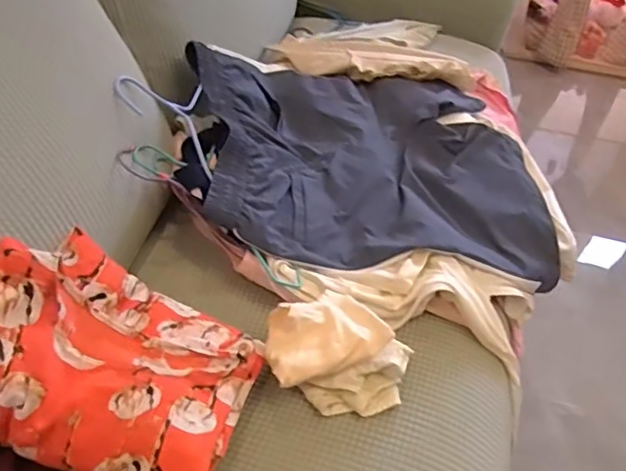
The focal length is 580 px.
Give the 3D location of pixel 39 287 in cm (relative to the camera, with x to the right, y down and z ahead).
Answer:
(-24.6, 4.7, 52.6)

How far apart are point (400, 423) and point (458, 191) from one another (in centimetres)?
36.4

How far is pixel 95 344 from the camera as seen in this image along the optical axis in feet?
1.85

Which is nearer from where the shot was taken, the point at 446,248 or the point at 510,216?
the point at 446,248

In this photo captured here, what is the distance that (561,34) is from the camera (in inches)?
90.58

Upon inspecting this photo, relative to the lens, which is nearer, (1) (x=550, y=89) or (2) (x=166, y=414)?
(2) (x=166, y=414)

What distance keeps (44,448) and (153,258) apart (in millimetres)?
318

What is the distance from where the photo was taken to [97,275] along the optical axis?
0.60 meters

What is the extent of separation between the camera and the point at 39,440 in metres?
0.51

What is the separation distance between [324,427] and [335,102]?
581mm

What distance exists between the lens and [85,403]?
20.46 inches

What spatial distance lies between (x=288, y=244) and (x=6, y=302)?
0.33m

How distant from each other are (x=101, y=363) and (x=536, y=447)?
0.94 m

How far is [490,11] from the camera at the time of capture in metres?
1.41

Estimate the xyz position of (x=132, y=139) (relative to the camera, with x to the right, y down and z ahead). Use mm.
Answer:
(-231, -123, 748)

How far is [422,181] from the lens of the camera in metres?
0.85

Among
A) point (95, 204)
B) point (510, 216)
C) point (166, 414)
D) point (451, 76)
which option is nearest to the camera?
point (166, 414)

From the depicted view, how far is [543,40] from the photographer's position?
2.34m

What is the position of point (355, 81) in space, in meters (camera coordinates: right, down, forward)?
(0.079, -0.286, 1.083)

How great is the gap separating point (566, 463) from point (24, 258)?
105.4 centimetres

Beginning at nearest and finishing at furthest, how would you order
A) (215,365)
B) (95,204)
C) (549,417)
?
(215,365), (95,204), (549,417)

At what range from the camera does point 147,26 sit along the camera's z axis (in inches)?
36.43

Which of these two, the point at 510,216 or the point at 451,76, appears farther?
the point at 451,76
